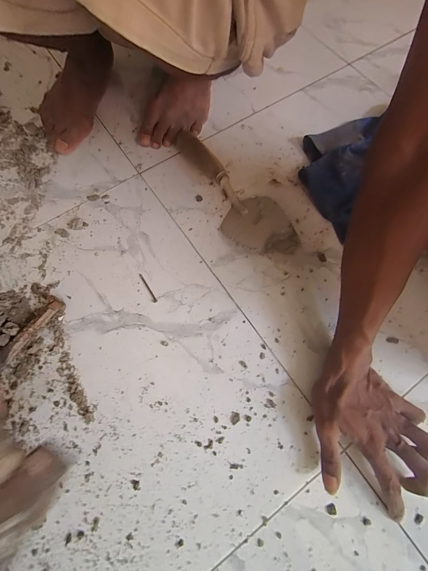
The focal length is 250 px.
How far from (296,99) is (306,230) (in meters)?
0.289

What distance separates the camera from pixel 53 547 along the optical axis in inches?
10.63

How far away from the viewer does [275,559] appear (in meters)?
0.266

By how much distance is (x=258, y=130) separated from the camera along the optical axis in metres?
0.454

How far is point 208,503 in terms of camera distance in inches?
11.07

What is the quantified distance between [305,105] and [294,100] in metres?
0.023

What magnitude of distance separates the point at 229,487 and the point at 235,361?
0.458 ft

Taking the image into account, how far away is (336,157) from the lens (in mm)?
392

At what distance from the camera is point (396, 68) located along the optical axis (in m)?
0.509

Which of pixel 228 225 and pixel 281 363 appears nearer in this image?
pixel 281 363

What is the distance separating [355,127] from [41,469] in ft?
2.063

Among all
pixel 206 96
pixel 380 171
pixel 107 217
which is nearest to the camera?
pixel 380 171

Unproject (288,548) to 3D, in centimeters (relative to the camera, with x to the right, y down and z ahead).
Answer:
(8.1, 28.5, 26.9)

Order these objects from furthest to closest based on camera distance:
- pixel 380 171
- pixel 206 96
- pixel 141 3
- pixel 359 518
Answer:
pixel 206 96, pixel 359 518, pixel 380 171, pixel 141 3

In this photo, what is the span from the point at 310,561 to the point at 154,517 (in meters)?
0.174

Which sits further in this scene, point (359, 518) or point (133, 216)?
point (133, 216)

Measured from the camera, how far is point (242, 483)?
0.941ft

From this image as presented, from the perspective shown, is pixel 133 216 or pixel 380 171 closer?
pixel 380 171

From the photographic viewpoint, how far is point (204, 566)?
0.265m

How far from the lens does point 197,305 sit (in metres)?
0.352

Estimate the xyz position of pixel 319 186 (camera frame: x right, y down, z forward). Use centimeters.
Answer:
(17.1, -16.0, 40.1)

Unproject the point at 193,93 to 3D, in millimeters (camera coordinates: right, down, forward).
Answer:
(-35, -336, 432)

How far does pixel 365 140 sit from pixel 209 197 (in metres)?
0.294
